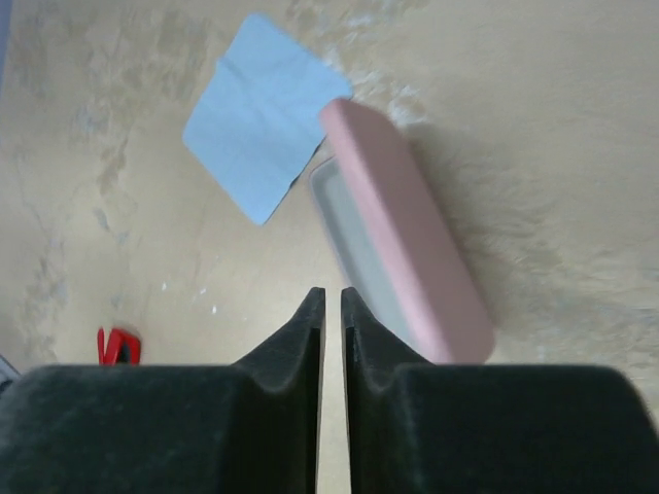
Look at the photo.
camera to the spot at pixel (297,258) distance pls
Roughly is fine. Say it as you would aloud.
Three hundred twenty-eight millimetres.
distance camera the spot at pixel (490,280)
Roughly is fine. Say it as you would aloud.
Two hundred fifty-seven millimetres.
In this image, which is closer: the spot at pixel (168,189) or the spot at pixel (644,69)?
The spot at pixel (644,69).
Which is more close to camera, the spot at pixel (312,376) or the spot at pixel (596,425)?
The spot at pixel (596,425).
